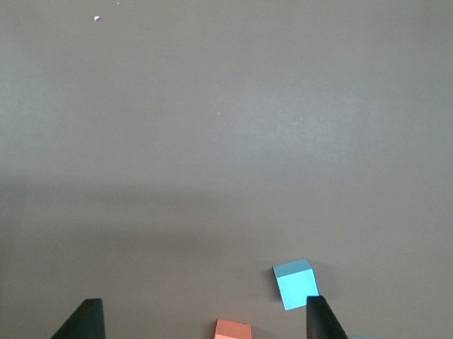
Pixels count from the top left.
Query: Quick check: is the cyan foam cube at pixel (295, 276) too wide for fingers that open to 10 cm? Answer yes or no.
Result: No.
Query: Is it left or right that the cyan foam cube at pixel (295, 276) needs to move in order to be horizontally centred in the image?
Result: Left.
